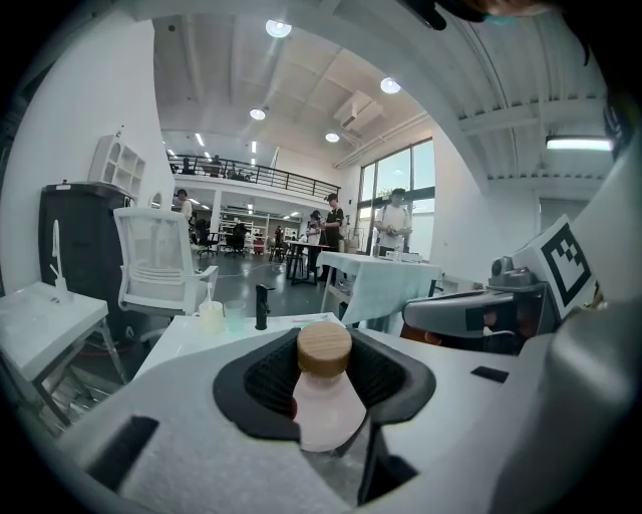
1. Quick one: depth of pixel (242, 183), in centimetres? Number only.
479.8
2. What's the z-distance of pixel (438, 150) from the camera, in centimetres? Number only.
282.5
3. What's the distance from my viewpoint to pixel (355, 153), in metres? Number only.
5.233
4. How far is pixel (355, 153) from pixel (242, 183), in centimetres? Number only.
442.7
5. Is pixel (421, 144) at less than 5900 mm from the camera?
yep
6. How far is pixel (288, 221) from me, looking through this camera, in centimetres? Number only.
622.5
